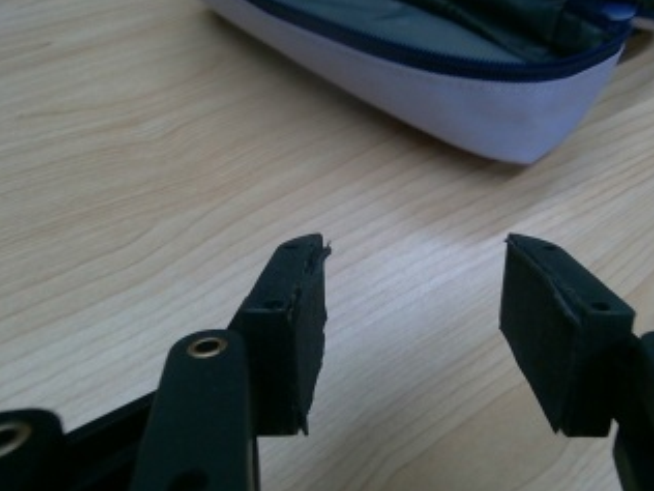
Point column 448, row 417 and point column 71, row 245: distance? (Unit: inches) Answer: 5.8
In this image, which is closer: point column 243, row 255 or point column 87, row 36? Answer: point column 243, row 255
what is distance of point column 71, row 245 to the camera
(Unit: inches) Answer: 7.0
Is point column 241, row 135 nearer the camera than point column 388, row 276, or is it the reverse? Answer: point column 388, row 276
